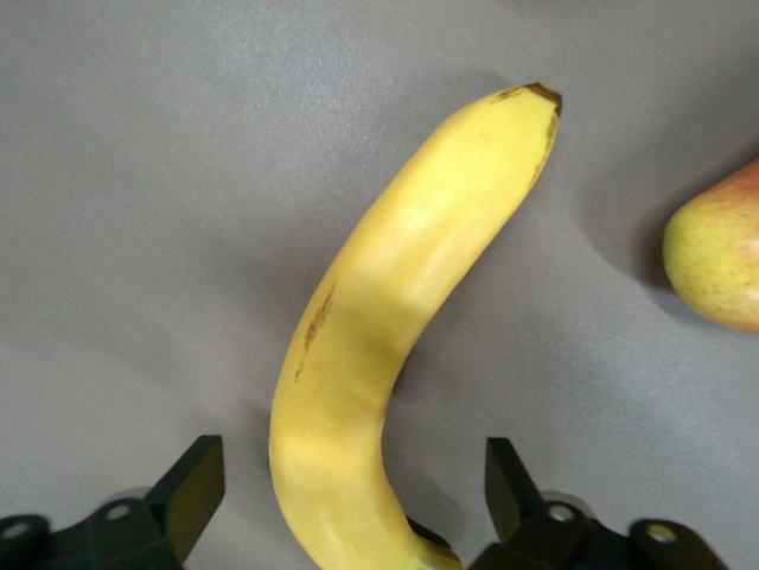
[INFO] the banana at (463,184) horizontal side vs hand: right
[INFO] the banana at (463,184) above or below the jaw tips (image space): above
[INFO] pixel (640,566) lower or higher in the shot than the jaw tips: lower
